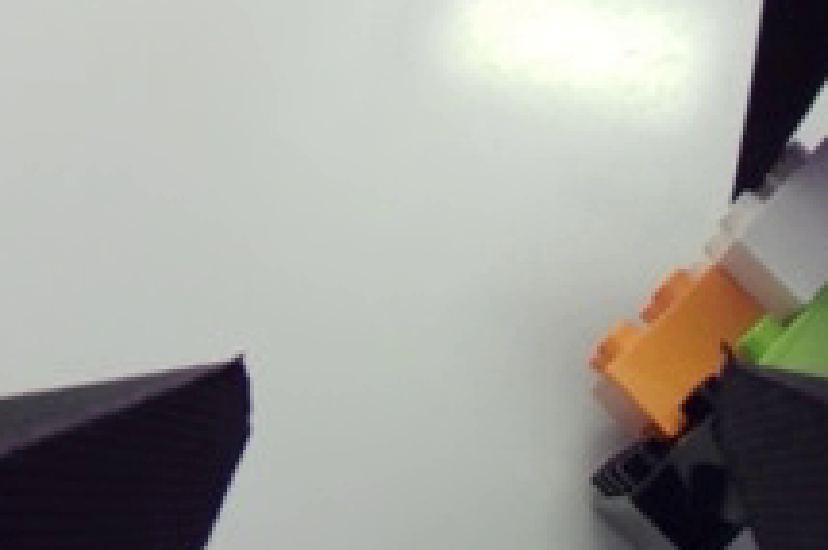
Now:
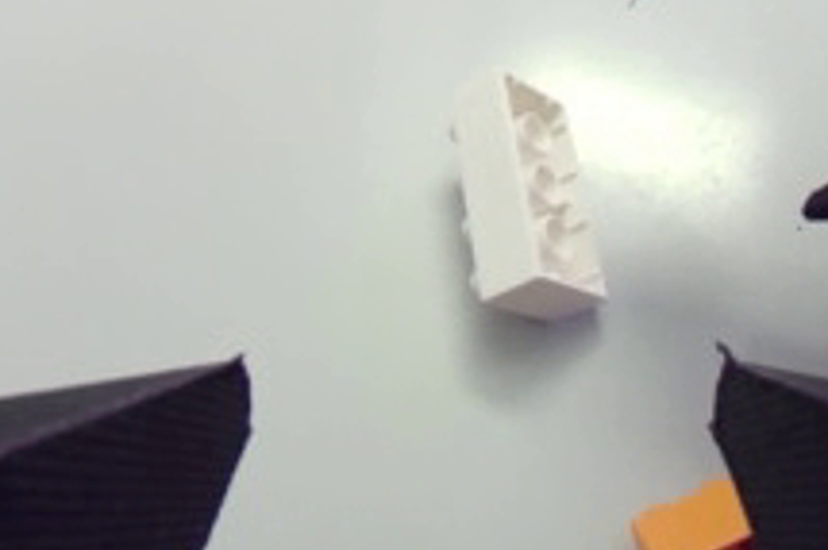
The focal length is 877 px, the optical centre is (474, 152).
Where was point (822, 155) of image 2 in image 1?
hidden
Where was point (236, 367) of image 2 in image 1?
on the gripper
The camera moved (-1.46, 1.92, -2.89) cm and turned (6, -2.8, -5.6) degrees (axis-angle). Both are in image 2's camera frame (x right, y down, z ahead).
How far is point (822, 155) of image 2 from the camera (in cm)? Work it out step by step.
Same point in image 1: hidden, so can't triangulate
Depth by eye: about 26.2 cm
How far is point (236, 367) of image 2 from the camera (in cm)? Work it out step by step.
Same point in image 1: it moves with the camera, so can't triangulate
Depth by eye: about 11.0 cm
